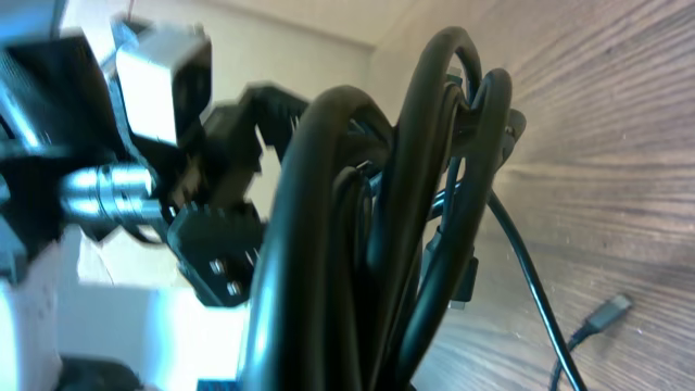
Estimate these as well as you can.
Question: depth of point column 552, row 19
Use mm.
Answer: Point column 552, row 19 is at a depth of 341 mm.

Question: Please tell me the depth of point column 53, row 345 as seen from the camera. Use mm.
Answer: In this image, the depth of point column 53, row 345 is roughly 317 mm.

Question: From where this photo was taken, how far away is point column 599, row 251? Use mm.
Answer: From the lens, point column 599, row 251 is about 259 mm away.

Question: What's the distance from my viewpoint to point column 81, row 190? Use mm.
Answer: In camera coordinates, point column 81, row 190 has a depth of 219 mm.

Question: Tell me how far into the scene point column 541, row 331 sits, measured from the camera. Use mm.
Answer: Point column 541, row 331 appears at a camera distance of 299 mm.

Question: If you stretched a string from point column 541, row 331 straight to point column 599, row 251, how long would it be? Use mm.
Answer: The distance separating point column 541, row 331 and point column 599, row 251 is roughly 88 mm.

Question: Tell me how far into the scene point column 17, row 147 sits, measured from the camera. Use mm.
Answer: The range from the camera to point column 17, row 147 is 207 mm.

